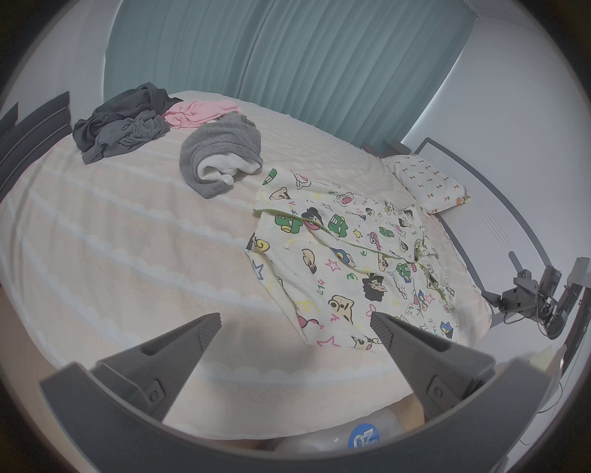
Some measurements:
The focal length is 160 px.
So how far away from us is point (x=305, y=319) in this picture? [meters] roughly 0.166 m
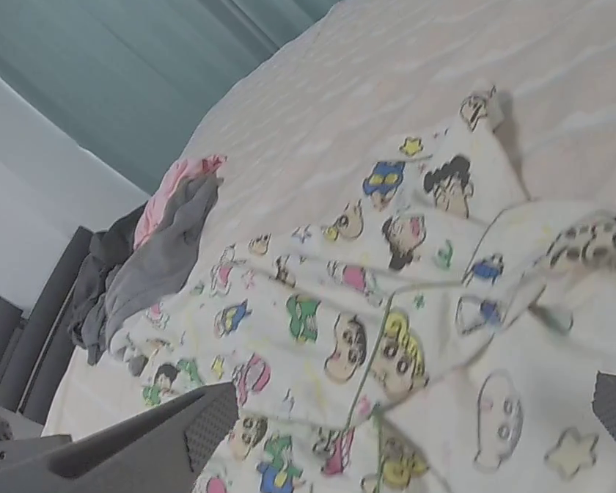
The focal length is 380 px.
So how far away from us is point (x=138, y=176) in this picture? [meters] roughly 2.696 m
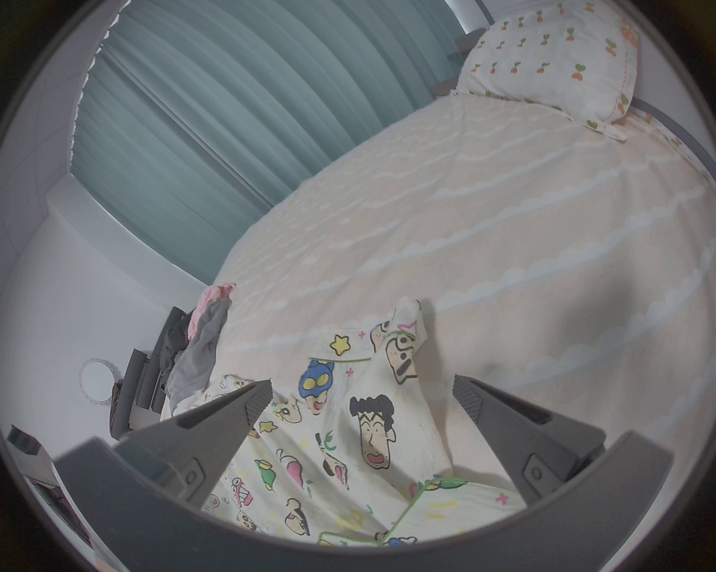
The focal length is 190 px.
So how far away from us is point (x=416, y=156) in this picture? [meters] roughly 0.358 m
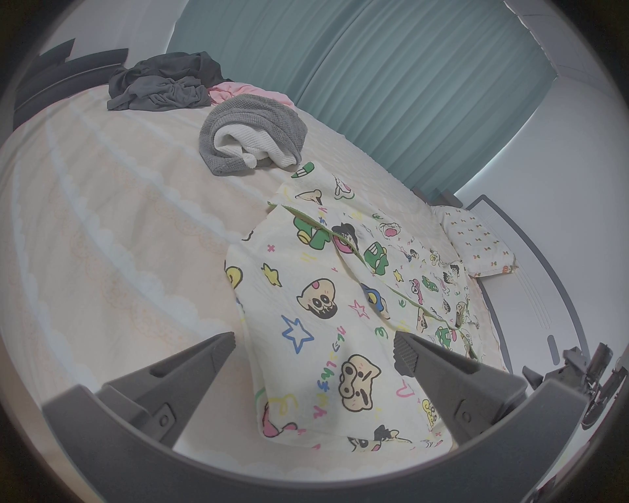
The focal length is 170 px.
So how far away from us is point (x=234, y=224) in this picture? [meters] roughly 0.156 m
